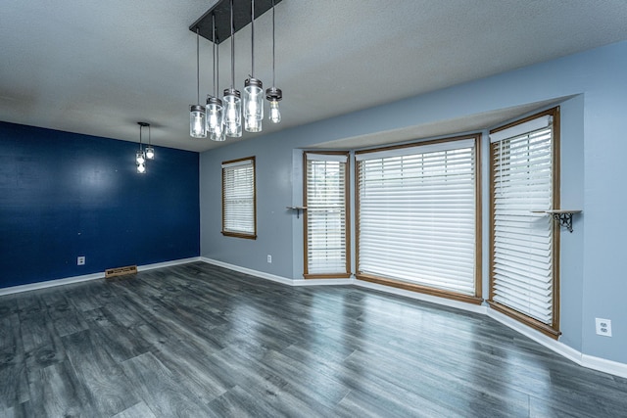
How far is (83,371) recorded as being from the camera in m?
2.02

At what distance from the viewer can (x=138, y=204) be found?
5020mm

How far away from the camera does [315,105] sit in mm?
3145

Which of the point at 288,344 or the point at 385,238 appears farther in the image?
the point at 385,238

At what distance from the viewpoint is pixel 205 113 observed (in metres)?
1.76

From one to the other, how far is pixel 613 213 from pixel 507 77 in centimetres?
137

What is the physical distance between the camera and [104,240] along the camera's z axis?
462cm

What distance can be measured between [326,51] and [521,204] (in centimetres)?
236

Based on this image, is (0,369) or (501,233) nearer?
(0,369)

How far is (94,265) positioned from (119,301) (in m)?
1.63

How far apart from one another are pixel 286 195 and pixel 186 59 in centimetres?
237

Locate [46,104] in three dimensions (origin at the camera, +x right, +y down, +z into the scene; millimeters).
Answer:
(-3117, -1224, 3066)

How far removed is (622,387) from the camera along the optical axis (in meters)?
1.82

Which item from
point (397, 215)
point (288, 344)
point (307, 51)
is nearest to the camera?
point (307, 51)

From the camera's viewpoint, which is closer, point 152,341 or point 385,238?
point 152,341

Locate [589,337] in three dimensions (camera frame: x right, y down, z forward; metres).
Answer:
(2.14, 1.00, 2.04)

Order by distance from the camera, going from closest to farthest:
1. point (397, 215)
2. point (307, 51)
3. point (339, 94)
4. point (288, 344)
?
point (307, 51) → point (288, 344) → point (339, 94) → point (397, 215)

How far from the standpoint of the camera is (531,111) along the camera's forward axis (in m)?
2.45

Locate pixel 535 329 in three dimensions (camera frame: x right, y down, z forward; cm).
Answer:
(206, 112, 244)

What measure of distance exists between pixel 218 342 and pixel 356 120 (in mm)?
2925

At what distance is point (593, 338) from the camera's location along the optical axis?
6.66 ft

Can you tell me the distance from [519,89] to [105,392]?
4.01m

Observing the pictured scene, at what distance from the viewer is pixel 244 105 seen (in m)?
1.50
